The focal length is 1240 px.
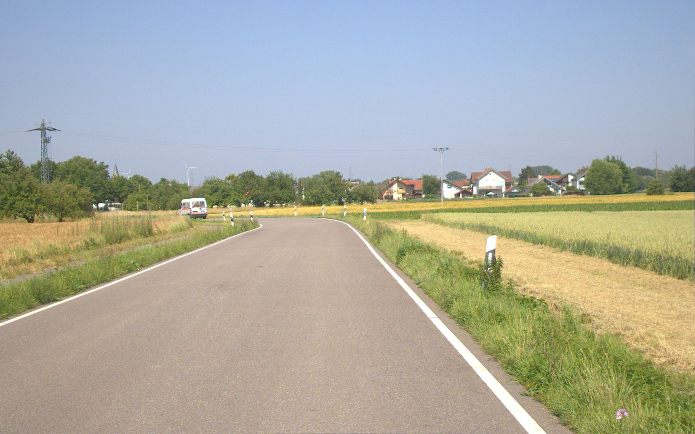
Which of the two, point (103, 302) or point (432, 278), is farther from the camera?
point (432, 278)

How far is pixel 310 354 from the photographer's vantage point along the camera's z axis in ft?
39.1

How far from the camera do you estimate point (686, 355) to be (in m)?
13.9

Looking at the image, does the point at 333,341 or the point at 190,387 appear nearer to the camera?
the point at 190,387

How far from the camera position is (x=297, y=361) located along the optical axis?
11.4 m

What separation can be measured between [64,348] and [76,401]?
12.1ft

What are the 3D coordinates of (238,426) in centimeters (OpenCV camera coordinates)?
(-71, 141, 822)

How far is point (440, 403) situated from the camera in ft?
30.4

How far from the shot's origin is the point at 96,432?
807 cm

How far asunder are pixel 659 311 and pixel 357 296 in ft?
16.1

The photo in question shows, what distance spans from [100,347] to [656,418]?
7.05m

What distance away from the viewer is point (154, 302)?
62.7ft

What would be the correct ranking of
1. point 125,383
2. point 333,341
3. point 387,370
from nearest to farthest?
1. point 125,383
2. point 387,370
3. point 333,341

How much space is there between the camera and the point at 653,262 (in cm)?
3184

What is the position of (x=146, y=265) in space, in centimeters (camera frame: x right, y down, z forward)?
(-466, 122, 2906)

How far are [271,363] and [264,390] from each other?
1.61 metres

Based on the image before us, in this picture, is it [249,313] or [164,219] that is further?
[164,219]

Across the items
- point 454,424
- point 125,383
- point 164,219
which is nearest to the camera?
point 454,424

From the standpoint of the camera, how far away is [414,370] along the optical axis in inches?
432

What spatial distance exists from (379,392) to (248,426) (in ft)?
5.70

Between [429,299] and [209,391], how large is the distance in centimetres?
917

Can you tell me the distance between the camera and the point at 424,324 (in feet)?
48.9

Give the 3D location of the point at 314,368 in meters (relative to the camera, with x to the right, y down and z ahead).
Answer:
(-0.28, 1.37, 11.00)
